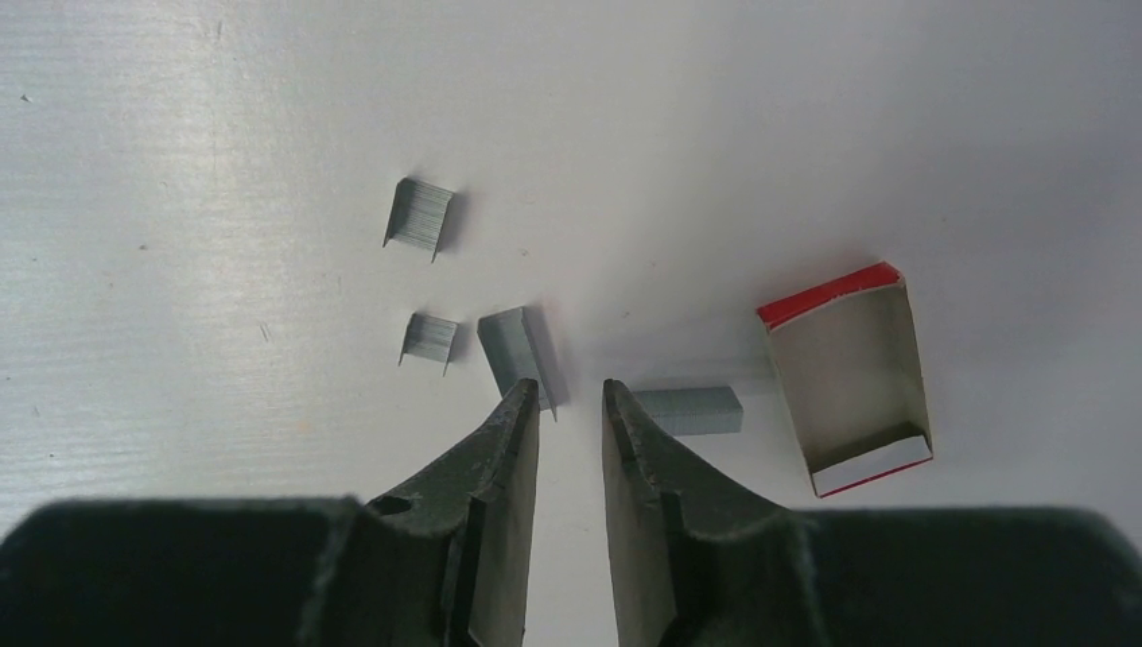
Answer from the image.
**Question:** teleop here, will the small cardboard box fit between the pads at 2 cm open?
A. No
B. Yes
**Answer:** A. No

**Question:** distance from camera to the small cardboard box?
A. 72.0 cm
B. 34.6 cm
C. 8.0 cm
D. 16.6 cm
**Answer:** D. 16.6 cm

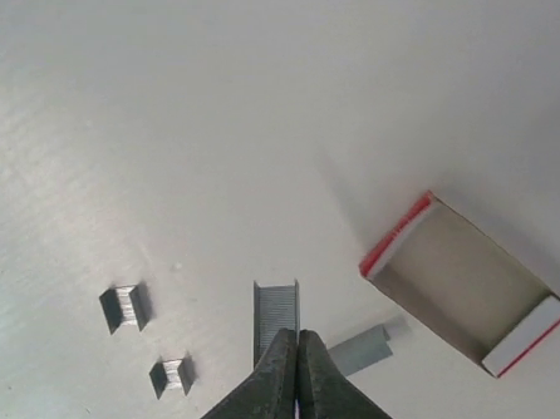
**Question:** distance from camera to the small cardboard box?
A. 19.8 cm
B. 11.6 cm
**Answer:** A. 19.8 cm

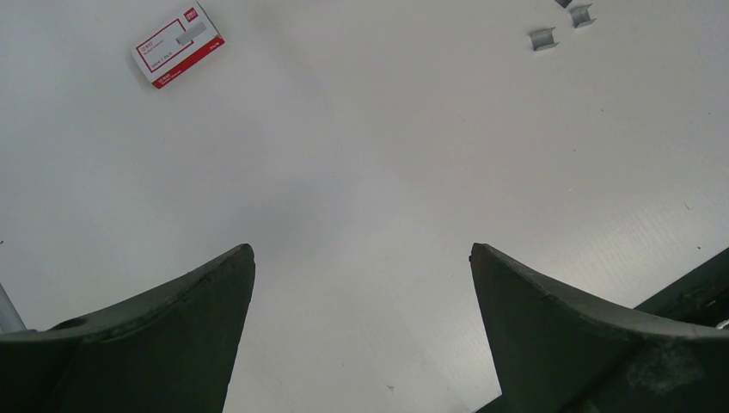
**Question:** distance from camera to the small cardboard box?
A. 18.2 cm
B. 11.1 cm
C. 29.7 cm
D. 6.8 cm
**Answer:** C. 29.7 cm

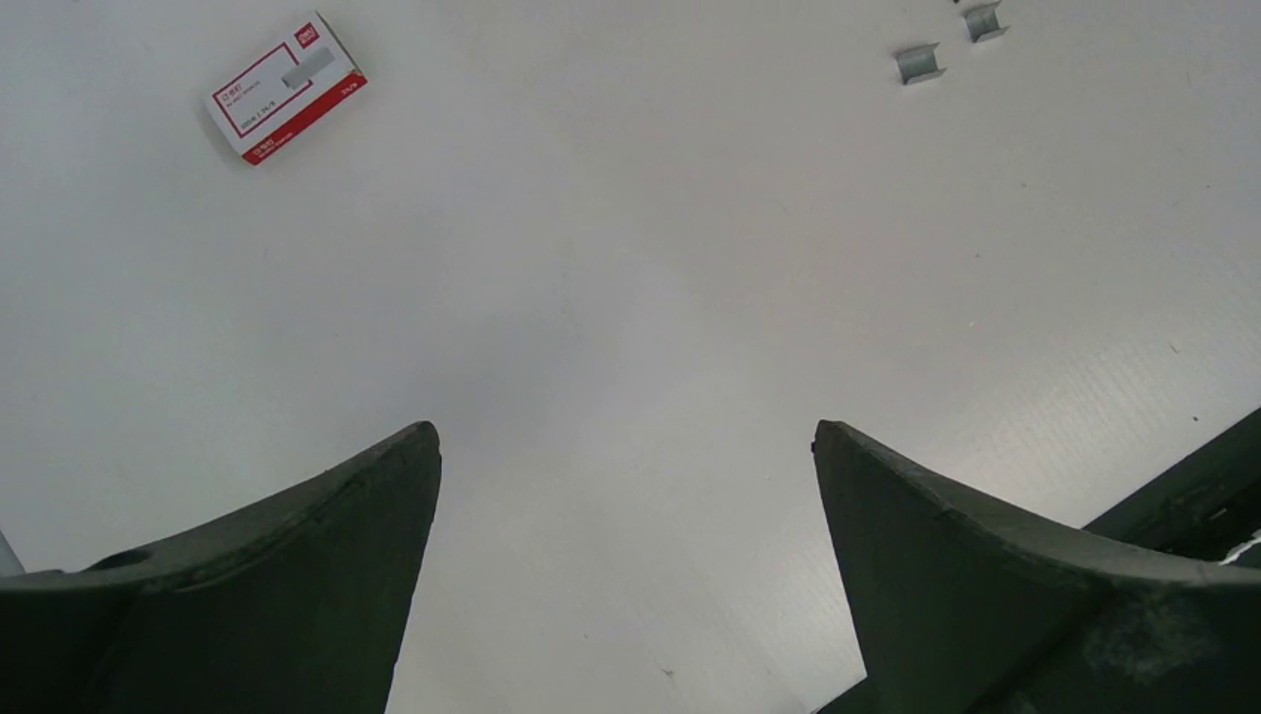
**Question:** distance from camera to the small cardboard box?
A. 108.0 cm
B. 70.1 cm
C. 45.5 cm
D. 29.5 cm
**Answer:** D. 29.5 cm

